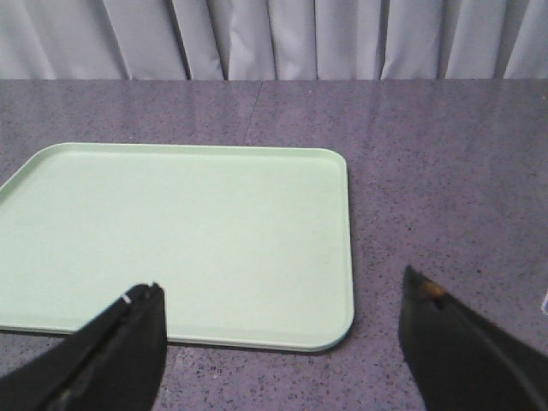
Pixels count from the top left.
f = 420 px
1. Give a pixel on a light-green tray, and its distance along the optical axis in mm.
(171, 232), 403 millimeters
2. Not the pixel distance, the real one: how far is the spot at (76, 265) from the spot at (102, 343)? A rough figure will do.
325 millimeters.
